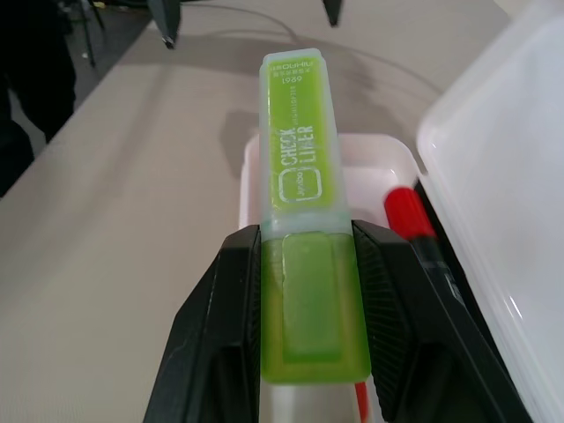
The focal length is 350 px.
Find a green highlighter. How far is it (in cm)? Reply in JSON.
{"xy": [314, 341], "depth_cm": 7.6}
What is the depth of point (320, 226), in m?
0.09
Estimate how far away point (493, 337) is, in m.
0.16
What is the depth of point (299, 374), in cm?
7.6
